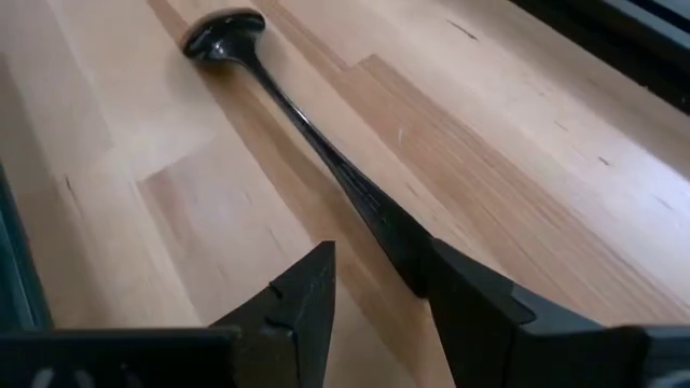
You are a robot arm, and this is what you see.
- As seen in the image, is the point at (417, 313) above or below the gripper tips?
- In the image, the point at (417, 313) is below the gripper tips.
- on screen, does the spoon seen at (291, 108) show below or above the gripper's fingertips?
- The spoon seen at (291, 108) appears above the gripper's fingertips in the picture.
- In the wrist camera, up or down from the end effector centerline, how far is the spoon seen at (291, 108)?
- Shift 4 cm up to line up.
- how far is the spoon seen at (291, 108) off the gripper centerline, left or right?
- Should be 3 cm left.
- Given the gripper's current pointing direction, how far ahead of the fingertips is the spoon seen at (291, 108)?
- Around 4 cm to go.
